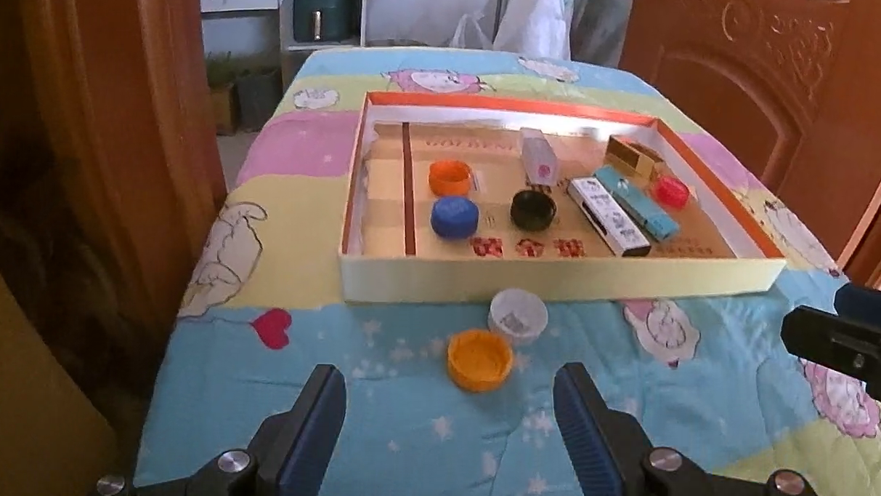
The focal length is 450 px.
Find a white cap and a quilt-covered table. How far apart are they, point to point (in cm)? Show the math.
White cap: at (517, 314), depth ≈ 22.5 cm
Quilt-covered table: at (383, 446), depth ≈ 17.3 cm
Gap in the image plane ≈ 7.9 cm
Depth gap = 22.5 - 17.3 = 5.2 cm
Straight-line distance = √(gap in the image plane² + depth gap²) = √(7.9² + 5.2²) = 9.5 cm
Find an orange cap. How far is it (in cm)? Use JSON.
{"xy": [480, 359], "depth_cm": 20.5}
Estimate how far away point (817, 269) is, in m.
0.306
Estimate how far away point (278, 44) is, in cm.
170.0
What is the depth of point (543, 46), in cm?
141.5
